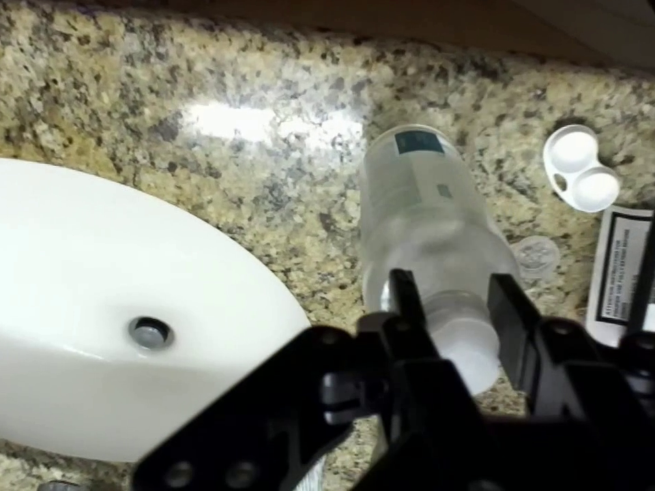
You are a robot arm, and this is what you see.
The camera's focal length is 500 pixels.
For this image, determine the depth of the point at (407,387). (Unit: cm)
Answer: ~9.4cm.
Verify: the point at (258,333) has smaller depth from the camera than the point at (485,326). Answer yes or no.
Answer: No.
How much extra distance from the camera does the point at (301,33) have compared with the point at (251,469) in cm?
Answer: ~20.2cm.
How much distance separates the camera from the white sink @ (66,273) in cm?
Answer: ~39.9cm.
